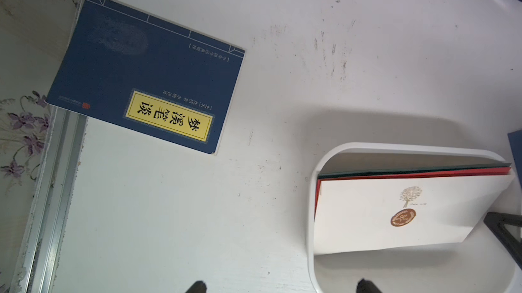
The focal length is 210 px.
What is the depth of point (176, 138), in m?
0.251
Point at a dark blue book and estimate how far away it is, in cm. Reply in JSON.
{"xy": [145, 78], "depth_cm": 24.9}
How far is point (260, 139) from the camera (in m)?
0.274
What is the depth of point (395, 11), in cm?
30.6
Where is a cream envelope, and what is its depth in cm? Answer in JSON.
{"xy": [397, 220], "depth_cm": 24.1}
